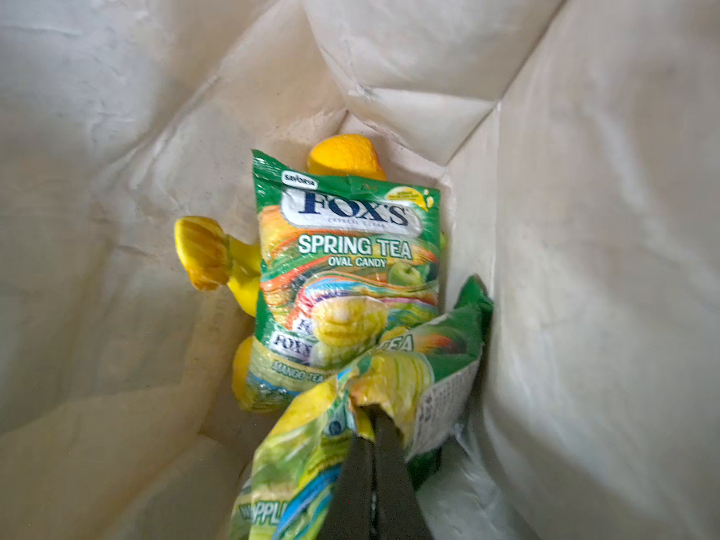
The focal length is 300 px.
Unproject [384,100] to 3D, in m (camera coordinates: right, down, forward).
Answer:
(0.015, -0.092, 0.173)

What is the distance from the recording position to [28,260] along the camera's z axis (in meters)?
0.13

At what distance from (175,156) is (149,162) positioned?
0.044 ft

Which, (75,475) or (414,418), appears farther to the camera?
(75,475)

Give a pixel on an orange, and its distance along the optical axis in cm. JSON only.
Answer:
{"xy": [343, 156], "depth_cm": 20.6}

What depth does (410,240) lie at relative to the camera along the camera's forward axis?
0.18m

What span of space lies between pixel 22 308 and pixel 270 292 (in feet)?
0.30

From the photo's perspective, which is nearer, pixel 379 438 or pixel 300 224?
pixel 379 438

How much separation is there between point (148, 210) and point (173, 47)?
7.8 centimetres

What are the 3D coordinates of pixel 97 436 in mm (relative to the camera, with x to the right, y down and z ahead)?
(-136, 81, 166)

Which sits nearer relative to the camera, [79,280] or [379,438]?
[379,438]

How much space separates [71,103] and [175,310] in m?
0.11

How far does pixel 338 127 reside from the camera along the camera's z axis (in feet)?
0.85

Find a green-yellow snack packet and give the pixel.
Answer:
[306,467]

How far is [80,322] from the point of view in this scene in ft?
0.49

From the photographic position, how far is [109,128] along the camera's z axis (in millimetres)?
137

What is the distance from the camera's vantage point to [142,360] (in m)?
0.18

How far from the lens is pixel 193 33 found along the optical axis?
13.5cm

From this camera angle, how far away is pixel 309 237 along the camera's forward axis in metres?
0.17
